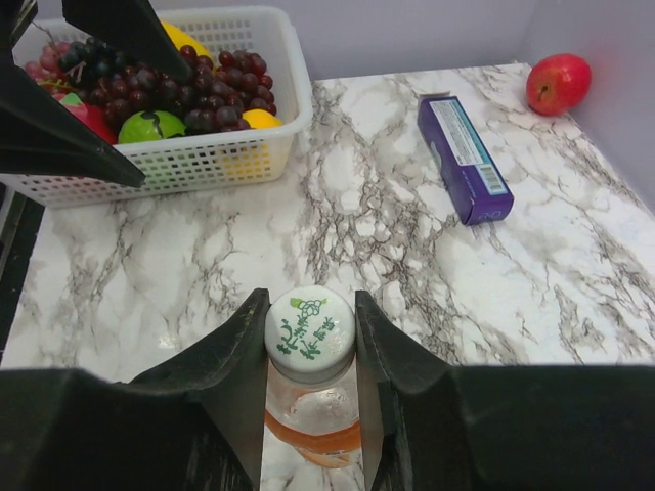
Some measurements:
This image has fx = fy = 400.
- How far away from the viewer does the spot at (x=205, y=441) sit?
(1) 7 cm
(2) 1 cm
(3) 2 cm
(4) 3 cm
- (1)
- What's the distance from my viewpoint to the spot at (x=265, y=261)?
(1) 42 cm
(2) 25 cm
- (1)
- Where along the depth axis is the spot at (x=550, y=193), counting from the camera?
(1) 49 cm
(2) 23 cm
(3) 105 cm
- (1)
